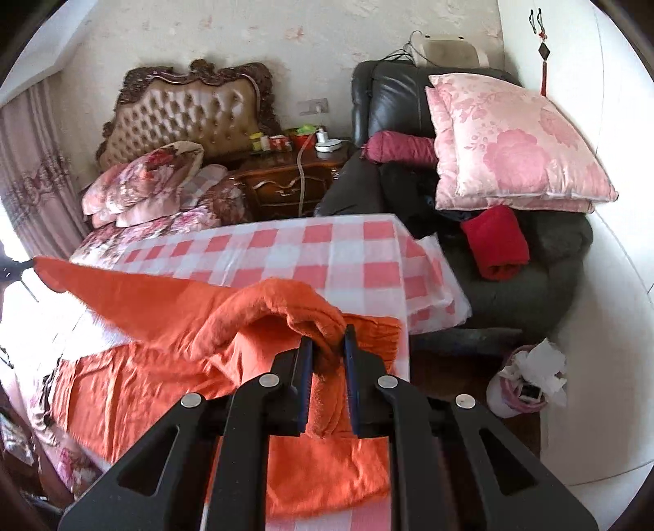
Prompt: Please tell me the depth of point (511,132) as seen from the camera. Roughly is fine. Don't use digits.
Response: Forty-four centimetres.

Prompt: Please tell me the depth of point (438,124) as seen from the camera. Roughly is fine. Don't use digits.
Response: Sixty-nine centimetres.

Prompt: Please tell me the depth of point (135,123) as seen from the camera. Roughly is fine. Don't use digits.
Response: One hundred thirty centimetres.

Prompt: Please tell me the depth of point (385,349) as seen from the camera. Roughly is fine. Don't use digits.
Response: Fifteen centimetres.

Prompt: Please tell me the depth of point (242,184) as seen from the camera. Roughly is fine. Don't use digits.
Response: One hundred seventeen centimetres.

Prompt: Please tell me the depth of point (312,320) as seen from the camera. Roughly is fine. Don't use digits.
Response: Eleven centimetres.

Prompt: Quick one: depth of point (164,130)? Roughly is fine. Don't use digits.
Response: One hundred thirty-five centimetres.

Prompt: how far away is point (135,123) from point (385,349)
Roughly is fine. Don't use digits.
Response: Two hundred thirty centimetres.

